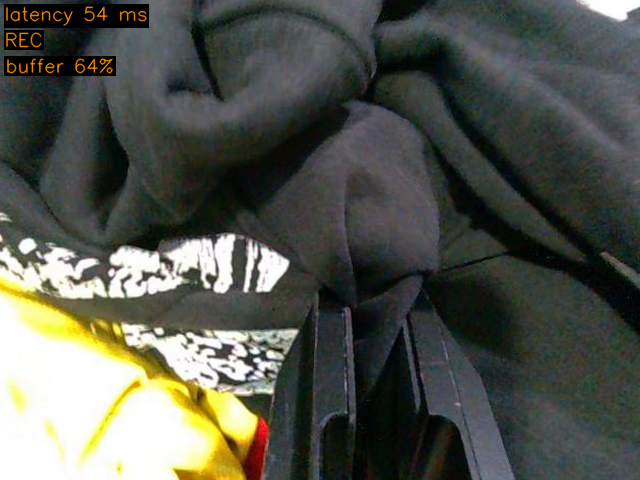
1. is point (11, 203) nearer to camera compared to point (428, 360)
no
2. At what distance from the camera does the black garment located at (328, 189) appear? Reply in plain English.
That's 7.8 cm.
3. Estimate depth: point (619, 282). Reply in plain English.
Its depth is about 9.3 cm.
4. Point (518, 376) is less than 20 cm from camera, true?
yes
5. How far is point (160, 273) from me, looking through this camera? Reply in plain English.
Approximately 10.8 cm.
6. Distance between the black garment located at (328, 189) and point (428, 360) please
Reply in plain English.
Around 3.6 cm, point to point.
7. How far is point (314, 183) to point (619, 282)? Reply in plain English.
Best guess: 7.3 cm.
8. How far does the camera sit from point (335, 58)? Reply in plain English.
Its depth is about 6.7 cm.
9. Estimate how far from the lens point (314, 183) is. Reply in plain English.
Maybe 8.0 cm.
